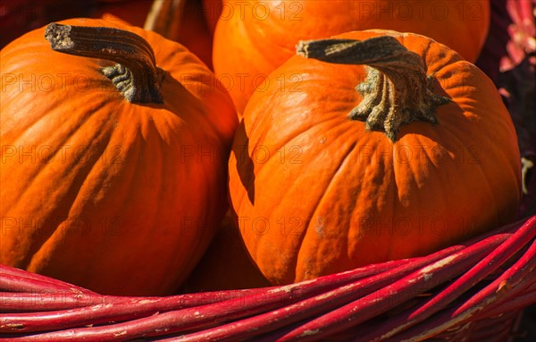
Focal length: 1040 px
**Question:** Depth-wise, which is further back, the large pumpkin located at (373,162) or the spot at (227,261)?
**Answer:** spot at (227,261)

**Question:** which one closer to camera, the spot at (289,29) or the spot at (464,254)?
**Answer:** spot at (464,254)

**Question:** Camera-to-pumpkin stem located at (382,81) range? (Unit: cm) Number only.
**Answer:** 67.2

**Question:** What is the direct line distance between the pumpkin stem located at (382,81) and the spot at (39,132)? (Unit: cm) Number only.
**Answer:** 23.3

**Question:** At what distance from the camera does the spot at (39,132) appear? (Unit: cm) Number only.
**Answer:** 69.9

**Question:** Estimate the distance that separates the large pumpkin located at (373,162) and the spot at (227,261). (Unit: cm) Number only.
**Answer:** 20.0

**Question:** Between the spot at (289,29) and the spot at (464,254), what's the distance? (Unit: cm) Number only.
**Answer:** 24.4

